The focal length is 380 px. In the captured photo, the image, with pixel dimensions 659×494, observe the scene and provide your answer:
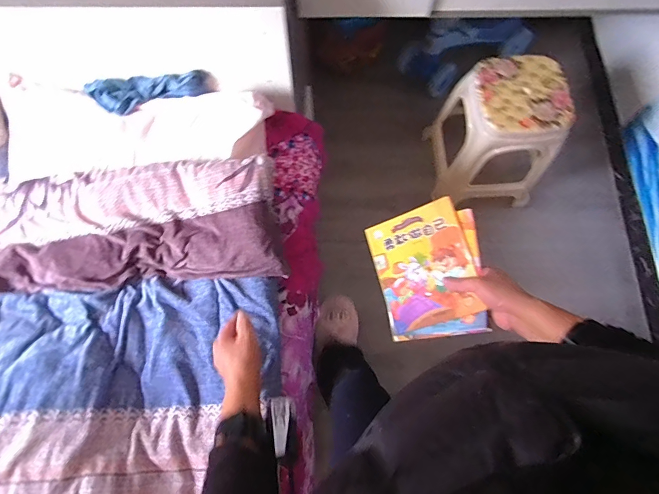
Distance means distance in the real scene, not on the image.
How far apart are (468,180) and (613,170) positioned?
59.5 cm

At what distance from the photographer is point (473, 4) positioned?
3.344ft

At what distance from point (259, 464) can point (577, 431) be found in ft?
1.11

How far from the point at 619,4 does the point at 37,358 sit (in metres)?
1.67

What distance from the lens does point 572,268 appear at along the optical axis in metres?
1.44

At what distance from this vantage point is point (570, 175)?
5.003ft

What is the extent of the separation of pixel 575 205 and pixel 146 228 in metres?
1.53

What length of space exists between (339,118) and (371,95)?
171 millimetres

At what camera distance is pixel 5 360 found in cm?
83.5

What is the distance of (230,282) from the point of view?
36.09 inches

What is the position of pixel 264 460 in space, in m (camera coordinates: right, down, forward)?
(-0.074, 0.244, 0.436)

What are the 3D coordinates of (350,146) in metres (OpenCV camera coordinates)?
(0.085, -0.417, 1.574)

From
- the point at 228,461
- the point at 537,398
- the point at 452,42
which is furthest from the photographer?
the point at 452,42

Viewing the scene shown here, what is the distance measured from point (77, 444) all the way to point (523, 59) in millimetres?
1519

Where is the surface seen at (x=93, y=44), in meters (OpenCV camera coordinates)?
(-0.572, -0.492, 0.925)

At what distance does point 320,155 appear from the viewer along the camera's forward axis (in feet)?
3.87

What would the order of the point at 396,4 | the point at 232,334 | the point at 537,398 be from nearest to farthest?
the point at 537,398 < the point at 232,334 < the point at 396,4

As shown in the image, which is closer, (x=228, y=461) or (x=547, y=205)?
(x=228, y=461)

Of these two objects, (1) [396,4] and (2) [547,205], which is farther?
(2) [547,205]

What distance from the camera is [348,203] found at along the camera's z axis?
5.034ft

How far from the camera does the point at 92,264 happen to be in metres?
0.90

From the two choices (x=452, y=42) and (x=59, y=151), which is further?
(x=452, y=42)

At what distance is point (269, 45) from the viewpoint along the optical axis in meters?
0.90
